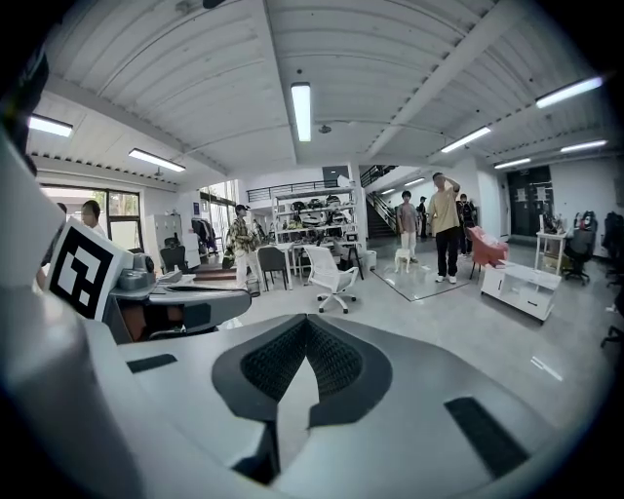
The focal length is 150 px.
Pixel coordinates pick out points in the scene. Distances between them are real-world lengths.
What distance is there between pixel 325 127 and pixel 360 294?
2573 millimetres

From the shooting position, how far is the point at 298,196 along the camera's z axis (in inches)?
134.24

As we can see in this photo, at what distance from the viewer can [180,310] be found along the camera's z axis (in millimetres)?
97

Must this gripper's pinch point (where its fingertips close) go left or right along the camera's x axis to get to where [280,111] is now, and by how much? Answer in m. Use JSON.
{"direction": "left", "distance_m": 0.446}

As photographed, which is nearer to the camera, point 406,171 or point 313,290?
point 313,290

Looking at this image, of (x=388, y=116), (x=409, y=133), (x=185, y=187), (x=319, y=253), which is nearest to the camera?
(x=319, y=253)

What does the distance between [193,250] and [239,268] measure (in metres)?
2.602

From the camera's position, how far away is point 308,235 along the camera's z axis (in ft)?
11.339

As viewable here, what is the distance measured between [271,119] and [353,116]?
4.551ft

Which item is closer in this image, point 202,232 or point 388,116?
point 388,116

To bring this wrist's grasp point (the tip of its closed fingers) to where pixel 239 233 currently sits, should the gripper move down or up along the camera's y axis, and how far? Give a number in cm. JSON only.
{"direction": "up", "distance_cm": 24.7}

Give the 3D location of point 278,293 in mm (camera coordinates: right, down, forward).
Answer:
(-546, 845, 2418)

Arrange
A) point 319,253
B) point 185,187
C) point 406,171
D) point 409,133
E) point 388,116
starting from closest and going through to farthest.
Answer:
point 319,253 → point 388,116 → point 409,133 → point 185,187 → point 406,171

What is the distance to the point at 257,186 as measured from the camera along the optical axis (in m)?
4.616

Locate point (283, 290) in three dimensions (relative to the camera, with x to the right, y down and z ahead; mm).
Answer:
(-481, 828, 2533)

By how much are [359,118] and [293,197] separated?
2.193 m

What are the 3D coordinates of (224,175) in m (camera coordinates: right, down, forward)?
(-2.335, -1.880, 3.481)

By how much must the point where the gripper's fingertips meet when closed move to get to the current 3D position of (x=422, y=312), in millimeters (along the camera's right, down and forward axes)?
(1325, 743, 1281)

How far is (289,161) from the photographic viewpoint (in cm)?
352.3

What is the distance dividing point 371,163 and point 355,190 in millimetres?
1135

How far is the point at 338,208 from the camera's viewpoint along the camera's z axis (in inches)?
124.00

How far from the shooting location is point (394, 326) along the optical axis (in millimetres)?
1297

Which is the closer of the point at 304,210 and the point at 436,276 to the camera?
the point at 436,276

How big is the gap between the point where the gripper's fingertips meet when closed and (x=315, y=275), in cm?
178.6

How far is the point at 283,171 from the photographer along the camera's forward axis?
141.98 inches

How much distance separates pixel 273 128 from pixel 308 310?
2899 millimetres

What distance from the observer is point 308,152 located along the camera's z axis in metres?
3.309
